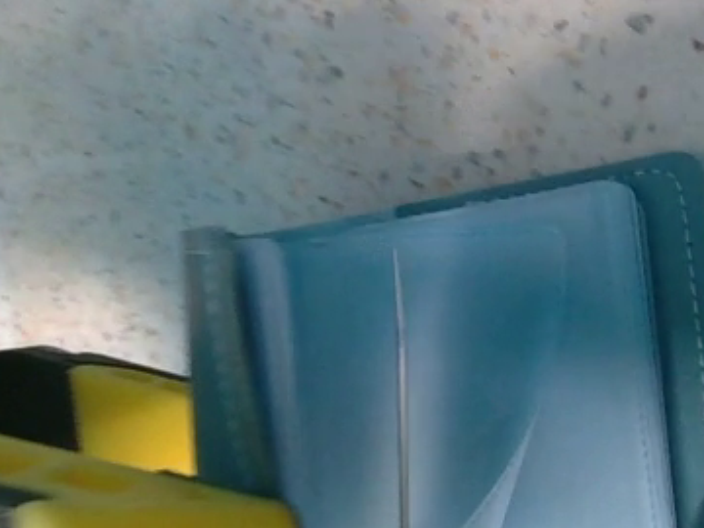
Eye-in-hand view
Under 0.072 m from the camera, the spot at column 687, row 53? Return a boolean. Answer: false
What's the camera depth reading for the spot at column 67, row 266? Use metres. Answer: around 0.267 m
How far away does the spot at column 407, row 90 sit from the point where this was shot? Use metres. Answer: around 0.165 m
